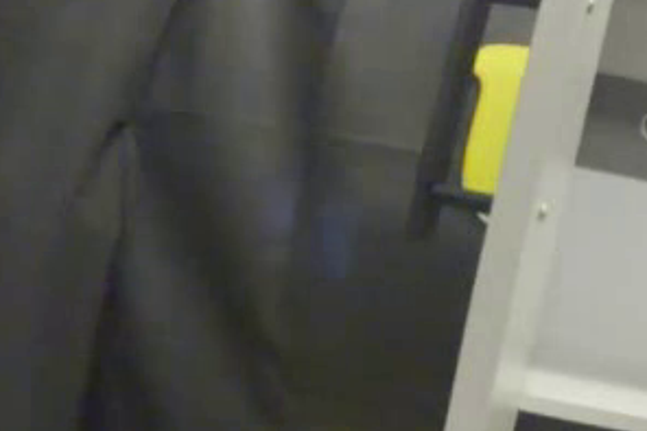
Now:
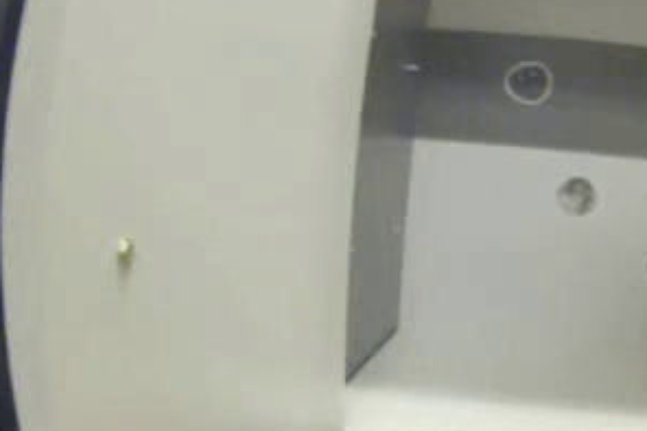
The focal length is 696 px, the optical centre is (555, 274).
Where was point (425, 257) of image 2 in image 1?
[552, 265]
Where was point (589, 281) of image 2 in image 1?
out of view
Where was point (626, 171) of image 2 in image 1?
out of view
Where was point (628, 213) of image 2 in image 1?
out of view
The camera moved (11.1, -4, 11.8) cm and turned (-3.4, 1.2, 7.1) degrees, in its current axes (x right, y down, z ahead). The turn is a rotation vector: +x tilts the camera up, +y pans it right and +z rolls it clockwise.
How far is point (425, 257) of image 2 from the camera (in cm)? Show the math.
In image 1: (552, 265)
Lens distortion: small
Without the rotation = (552, 265) rotated by (3.4, -1.2, -7.1) degrees = (534, 225)
Shift in x = 534 - 425 = 109 px
Pixels from centre = 534 - 555 = -21 px
Depth = (focal length · move right - pixels from centre · move ahead) / shift = (696 · 11.1 - (-21) · 11.8) / 109 = (7725.6 - (-247.8)) / 109 = 7973.4 / 109 = 73.2 cm
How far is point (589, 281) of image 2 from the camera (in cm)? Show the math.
In image 1: out of view, so can't triangulate
Depth ≈ 72.7 cm
